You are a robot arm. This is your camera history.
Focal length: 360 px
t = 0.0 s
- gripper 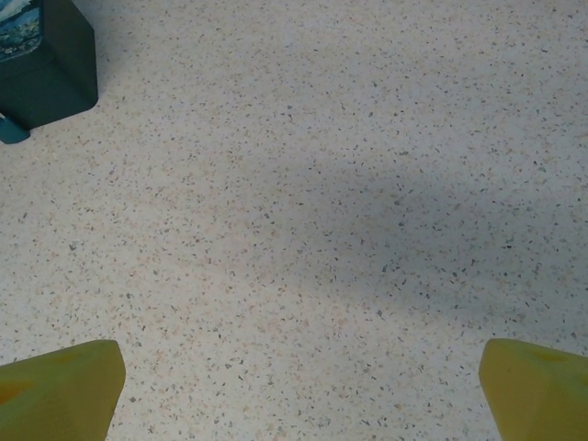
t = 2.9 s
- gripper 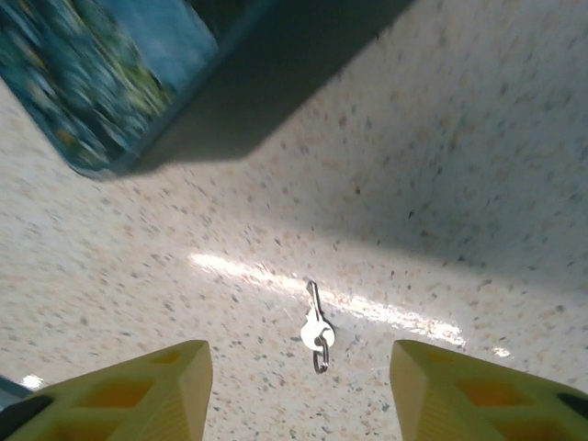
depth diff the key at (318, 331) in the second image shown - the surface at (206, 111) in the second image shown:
71 millimeters
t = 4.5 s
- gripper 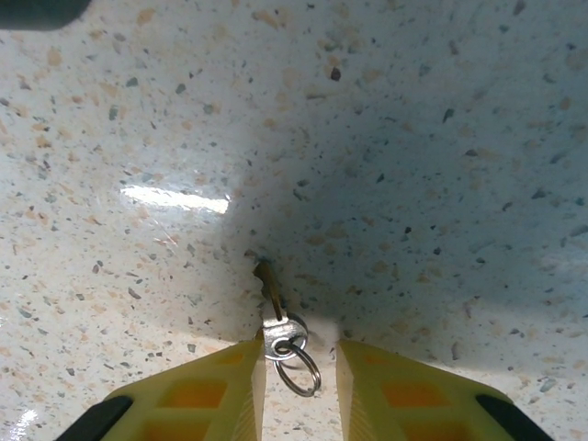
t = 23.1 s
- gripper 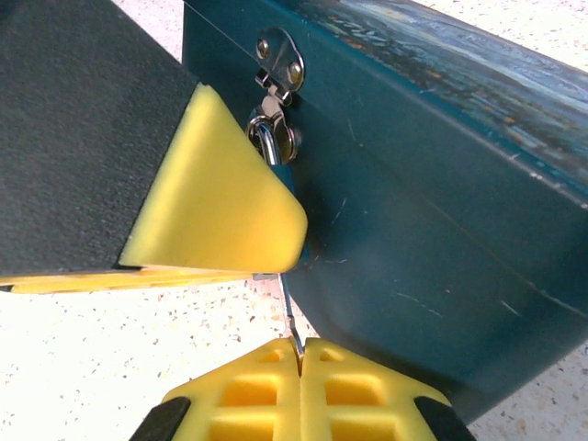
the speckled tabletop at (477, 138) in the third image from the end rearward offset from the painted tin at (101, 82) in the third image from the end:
47 millimeters
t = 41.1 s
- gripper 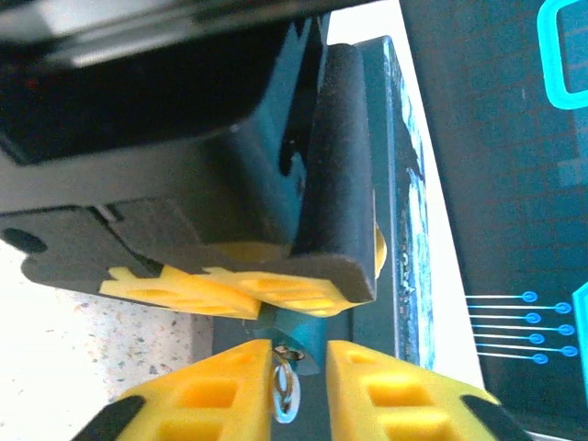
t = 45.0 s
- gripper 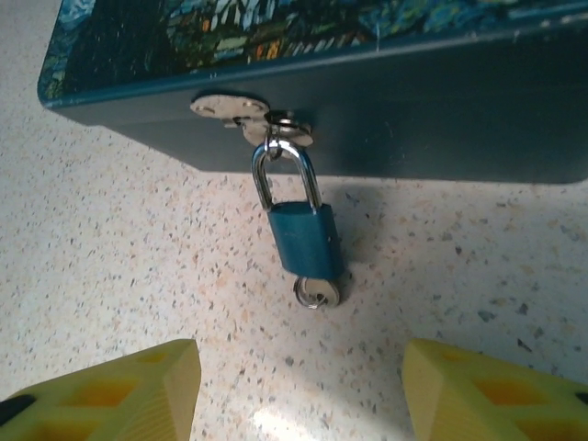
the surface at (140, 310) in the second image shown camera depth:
186 millimeters
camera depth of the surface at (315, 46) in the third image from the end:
73 millimeters
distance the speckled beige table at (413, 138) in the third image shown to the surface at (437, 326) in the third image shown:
48 millimeters
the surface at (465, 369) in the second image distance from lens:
73 millimeters
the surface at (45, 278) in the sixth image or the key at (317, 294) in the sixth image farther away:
The surface at (45, 278) in the sixth image
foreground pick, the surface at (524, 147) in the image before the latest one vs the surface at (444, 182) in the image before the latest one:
The surface at (524, 147) in the image before the latest one
